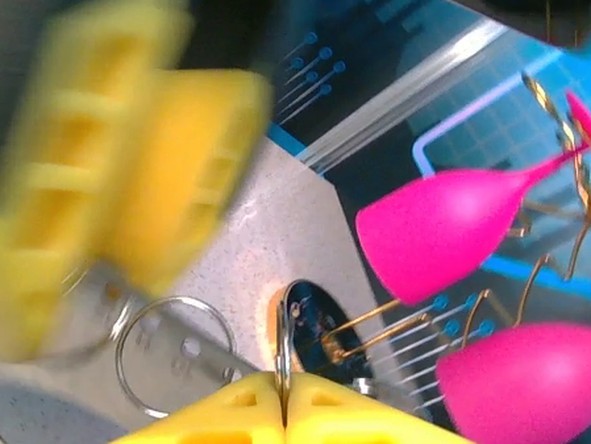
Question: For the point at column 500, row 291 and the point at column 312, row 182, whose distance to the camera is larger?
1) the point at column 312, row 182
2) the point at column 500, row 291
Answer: 1) the point at column 312, row 182

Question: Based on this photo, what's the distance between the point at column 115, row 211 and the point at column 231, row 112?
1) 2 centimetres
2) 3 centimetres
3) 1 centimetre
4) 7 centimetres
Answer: 2) 3 centimetres

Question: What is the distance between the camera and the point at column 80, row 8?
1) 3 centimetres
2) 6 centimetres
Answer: 2) 6 centimetres

